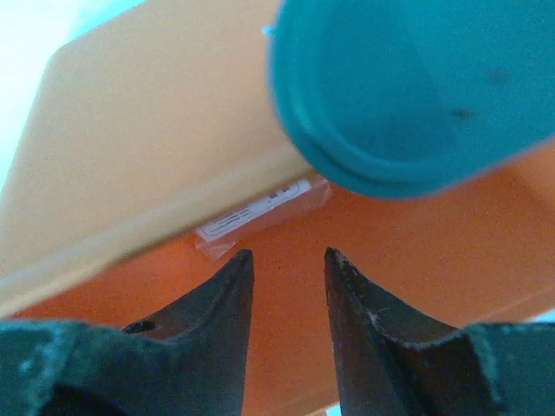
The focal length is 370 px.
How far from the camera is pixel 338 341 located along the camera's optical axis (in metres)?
0.106

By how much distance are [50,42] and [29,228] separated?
0.348 ft

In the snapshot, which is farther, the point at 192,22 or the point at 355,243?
the point at 355,243

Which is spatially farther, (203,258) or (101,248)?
(203,258)

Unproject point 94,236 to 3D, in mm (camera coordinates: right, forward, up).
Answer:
(-33, 68, -5)

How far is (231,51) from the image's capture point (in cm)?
9.1

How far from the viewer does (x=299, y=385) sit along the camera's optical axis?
0.619 feet

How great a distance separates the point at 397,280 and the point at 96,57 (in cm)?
17.2

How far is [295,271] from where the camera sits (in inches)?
8.97

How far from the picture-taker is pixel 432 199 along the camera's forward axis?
0.220 meters

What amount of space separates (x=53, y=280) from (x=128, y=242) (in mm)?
15

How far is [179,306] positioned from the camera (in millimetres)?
87

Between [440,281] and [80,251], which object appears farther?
[440,281]

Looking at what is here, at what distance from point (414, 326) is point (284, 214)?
169mm

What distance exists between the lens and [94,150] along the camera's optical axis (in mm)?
87

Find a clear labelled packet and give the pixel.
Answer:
(261, 216)

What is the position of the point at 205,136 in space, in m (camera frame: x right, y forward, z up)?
(-0.014, 0.074, 0.014)

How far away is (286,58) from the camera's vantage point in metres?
0.050
